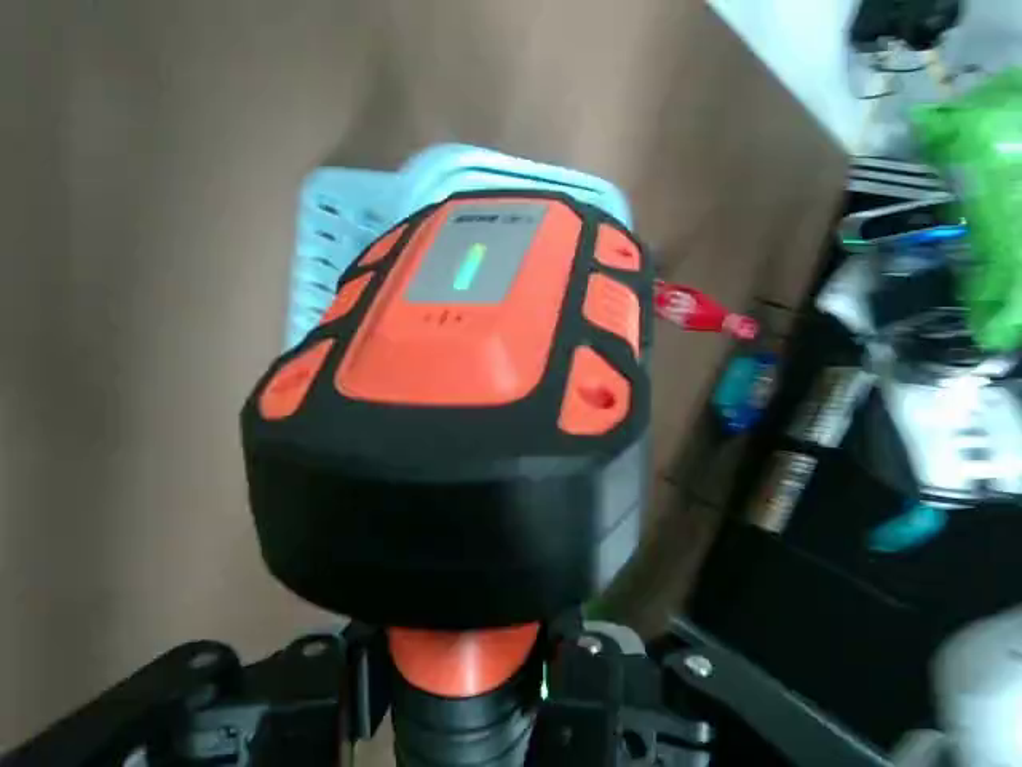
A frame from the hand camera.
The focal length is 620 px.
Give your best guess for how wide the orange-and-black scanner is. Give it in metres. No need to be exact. 0.06
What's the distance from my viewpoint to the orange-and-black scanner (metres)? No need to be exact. 0.08
